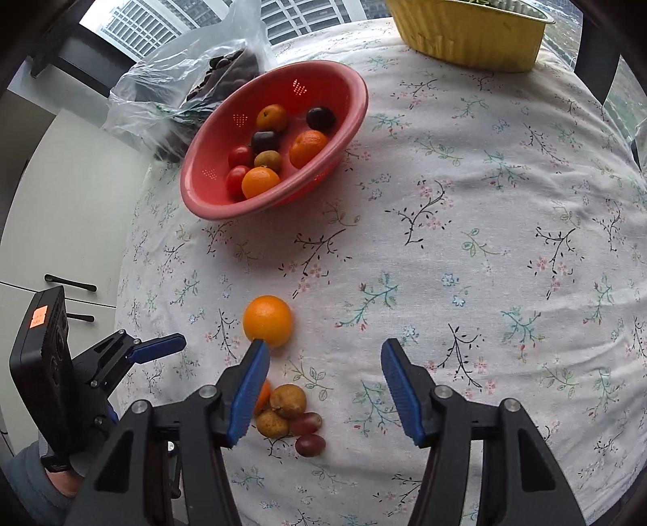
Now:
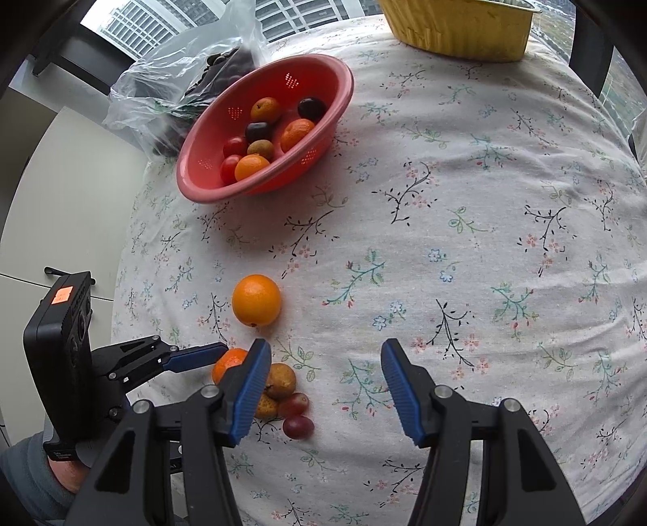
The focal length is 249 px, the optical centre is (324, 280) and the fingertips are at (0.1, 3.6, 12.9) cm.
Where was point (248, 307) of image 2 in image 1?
[260, 328]
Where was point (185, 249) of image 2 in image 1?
[190, 262]
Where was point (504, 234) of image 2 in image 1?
[515, 257]
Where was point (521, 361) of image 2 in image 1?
[525, 382]
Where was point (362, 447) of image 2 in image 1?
[372, 463]
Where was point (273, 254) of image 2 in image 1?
[284, 273]
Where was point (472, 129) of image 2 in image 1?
[486, 145]
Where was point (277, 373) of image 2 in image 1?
[288, 395]
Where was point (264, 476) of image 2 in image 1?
[274, 488]
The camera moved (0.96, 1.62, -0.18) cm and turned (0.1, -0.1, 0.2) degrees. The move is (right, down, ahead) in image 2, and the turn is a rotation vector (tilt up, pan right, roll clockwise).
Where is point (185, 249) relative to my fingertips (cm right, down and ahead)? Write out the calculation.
Same point in image 1: (190, 262)
Lens distortion: too large to triangulate
Depth by eye ≈ 25.8 cm
Right of the camera ≈ -16.4 cm
Down from the camera ≈ -3.7 cm
From the fingertips = (right, down, depth) - fingertips = (-16.4, -3.7, 25.8) - (0.1, 3.6, 12.9) = (-16.5, -7.3, 12.9) cm
Would the fingertips close on that exact spot? no
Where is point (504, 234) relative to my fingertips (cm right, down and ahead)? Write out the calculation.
Same point in image 1: (515, 257)
Lens distortion: too large to triangulate
Depth by eye ≈ 14.1 cm
Right of the camera ≈ 12.8 cm
Down from the camera ≈ -3.3 cm
From the fingertips = (right, down, depth) - fingertips = (12.8, -3.3, 14.1) - (0.1, 3.6, 12.9) = (12.7, -6.9, 1.2) cm
Would the fingertips close on that exact spot? no
